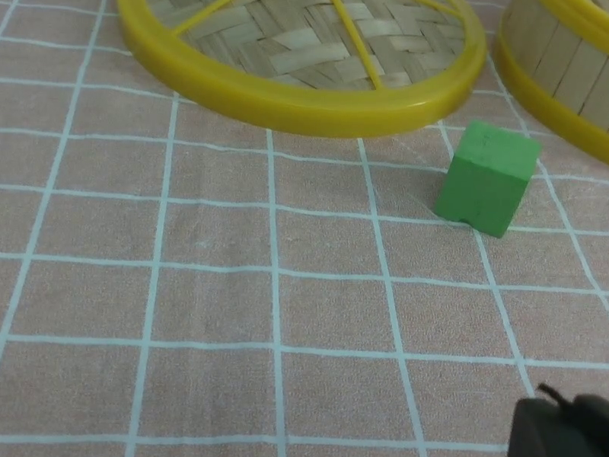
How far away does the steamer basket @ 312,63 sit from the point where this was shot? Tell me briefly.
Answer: The camera is 36.0 cm from the steamer basket @ 312,63.
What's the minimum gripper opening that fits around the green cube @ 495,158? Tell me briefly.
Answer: 3.4 cm, roughly.
